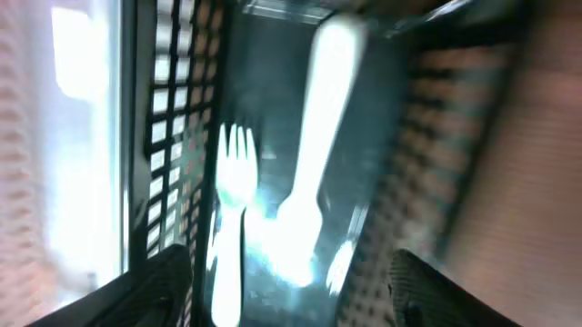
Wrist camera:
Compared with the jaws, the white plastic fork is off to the left.
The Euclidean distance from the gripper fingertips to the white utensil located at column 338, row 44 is 13.2 cm.
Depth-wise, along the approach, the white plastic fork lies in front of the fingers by 10.5 cm.
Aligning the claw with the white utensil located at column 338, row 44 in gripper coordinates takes 2.9 cm to the right and 6.2 cm up.
